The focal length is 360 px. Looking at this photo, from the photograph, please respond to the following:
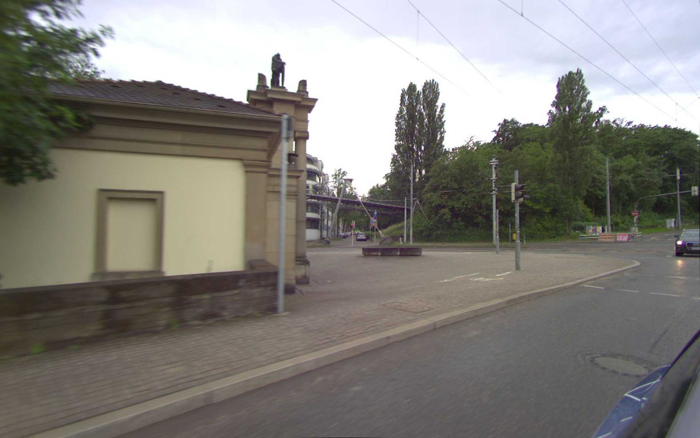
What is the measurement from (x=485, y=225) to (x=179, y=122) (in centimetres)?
4804

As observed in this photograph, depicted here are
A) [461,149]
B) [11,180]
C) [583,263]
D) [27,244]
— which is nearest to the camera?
[11,180]

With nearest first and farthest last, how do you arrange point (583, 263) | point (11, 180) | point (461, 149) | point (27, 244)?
1. point (11, 180)
2. point (27, 244)
3. point (583, 263)
4. point (461, 149)

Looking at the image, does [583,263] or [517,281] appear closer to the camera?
[517,281]

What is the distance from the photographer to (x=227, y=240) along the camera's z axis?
787 centimetres

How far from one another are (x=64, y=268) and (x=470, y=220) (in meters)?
50.2

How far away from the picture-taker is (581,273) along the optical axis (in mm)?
10294

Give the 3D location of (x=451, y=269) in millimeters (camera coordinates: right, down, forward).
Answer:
(4392, 2183, 14898)

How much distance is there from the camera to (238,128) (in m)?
7.87

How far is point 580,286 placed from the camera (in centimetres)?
855

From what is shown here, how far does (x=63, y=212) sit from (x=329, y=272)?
14463 millimetres

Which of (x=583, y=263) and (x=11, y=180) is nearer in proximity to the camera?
(x=11, y=180)

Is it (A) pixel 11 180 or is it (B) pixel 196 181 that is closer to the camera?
(A) pixel 11 180

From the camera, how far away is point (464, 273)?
491 inches

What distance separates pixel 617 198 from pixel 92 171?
243ft

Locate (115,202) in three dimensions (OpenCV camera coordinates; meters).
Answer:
(-4.69, -0.25, 7.36)

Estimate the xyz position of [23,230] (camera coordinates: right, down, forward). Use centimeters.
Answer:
(-602, 28, 677)

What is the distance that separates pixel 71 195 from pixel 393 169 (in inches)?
2802

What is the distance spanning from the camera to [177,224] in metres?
7.57

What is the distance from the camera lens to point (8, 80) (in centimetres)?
393

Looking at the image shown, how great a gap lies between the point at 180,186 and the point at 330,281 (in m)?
10.3

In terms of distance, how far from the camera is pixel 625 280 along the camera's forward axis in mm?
9477

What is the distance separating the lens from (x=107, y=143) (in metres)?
7.15
